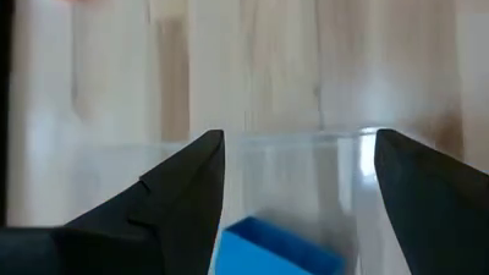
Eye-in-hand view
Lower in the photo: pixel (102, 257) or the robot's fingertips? Pixel (102, 257).
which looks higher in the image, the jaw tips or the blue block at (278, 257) The jaw tips.
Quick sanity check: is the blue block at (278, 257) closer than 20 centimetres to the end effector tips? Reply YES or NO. YES.
